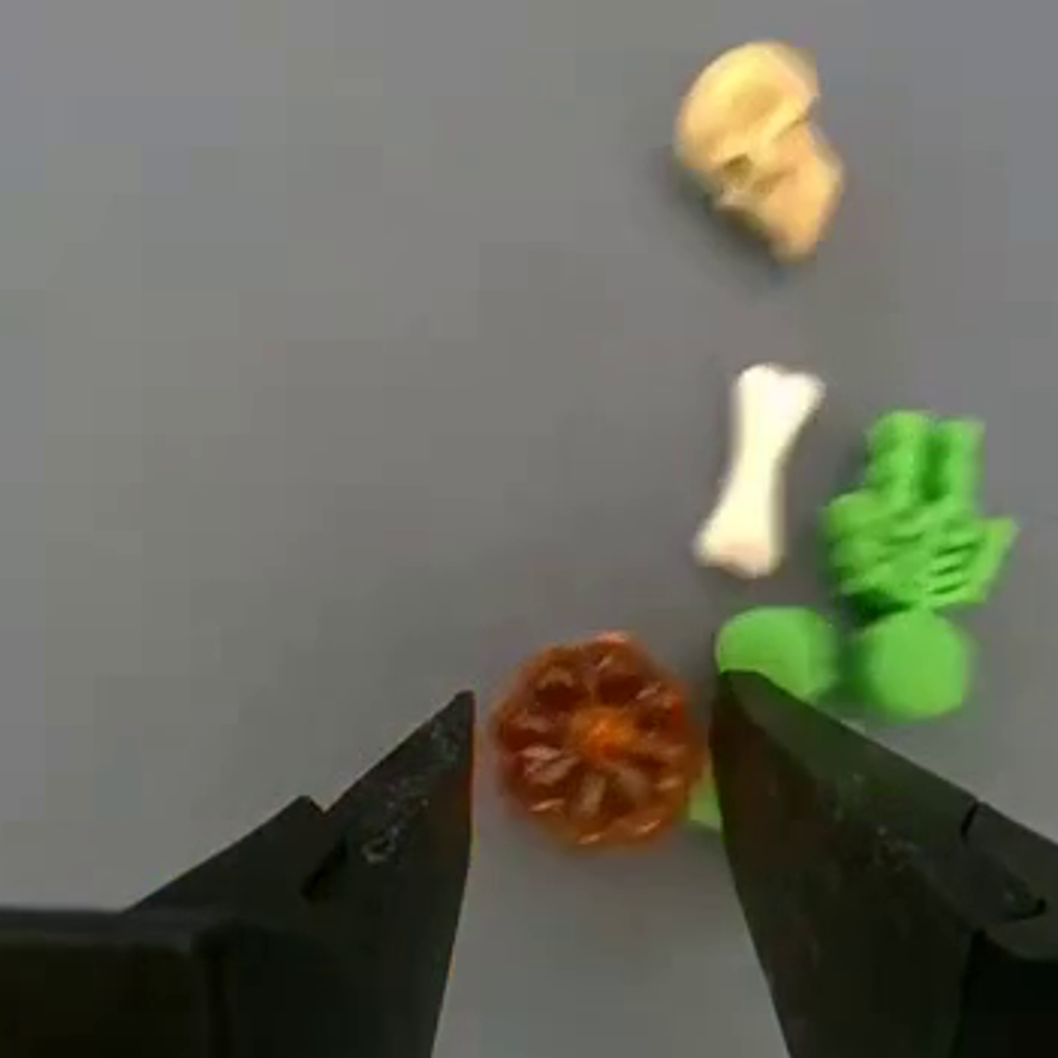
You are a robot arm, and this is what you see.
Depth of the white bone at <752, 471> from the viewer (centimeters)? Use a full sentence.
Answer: The range from the camera to the white bone at <752, 471> is 11.2 cm.
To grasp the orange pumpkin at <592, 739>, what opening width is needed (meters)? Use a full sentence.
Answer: The real width of the orange pumpkin at <592, 739> is roughly 0.023 m.
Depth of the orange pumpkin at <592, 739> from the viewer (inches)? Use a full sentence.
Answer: The orange pumpkin at <592, 739> has a depth from the camera of 4.2 in.
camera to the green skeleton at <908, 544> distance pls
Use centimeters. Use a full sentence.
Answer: The green skeleton at <908, 544> has a depth from the camera of 10.8 cm.
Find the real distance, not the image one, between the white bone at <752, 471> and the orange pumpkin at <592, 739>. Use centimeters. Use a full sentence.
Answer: Measured point to point, the white bone at <752, 471> and the orange pumpkin at <592, 739> are 3.6 cm apart.
